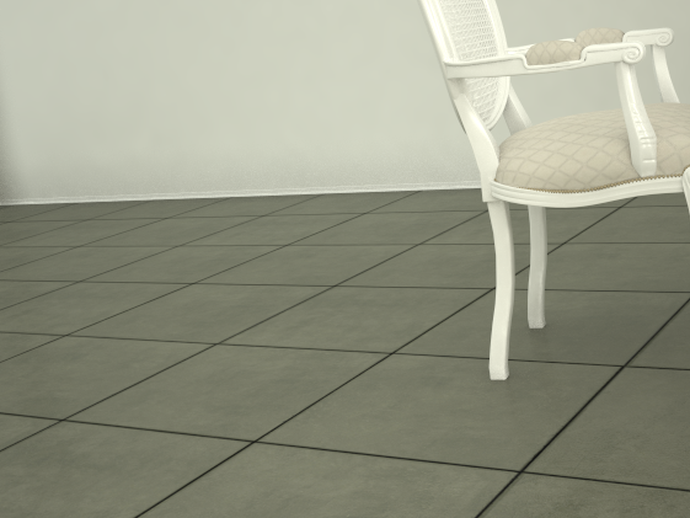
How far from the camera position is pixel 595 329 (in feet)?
9.06

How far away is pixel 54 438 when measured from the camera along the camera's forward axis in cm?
253

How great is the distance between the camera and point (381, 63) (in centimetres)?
534

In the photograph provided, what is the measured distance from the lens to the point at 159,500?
2.10 m

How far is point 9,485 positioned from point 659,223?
2497 millimetres

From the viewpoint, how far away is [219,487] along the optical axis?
2115 millimetres

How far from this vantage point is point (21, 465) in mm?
2388

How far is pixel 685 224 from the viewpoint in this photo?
3.80 meters

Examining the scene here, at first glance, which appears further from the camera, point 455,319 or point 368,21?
point 368,21

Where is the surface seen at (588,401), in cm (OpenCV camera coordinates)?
(51, 30, 228)

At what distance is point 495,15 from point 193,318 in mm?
1391

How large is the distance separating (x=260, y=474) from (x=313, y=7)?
12.2ft

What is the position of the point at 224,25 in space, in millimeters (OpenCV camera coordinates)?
(-644, -1251, 5805)

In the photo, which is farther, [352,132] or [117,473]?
[352,132]

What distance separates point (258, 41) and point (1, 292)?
211 cm

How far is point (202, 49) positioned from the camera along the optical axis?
19.4 feet

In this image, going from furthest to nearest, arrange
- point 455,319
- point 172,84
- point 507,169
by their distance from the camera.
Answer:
point 172,84, point 455,319, point 507,169

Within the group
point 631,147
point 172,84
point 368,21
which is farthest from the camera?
point 172,84

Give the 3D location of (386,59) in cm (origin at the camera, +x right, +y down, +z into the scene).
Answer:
(21, -98, 532)

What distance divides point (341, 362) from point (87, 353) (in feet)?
2.80

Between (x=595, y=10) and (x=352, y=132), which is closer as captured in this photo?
(x=595, y=10)

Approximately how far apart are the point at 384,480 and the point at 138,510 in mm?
465

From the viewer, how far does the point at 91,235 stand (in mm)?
5366
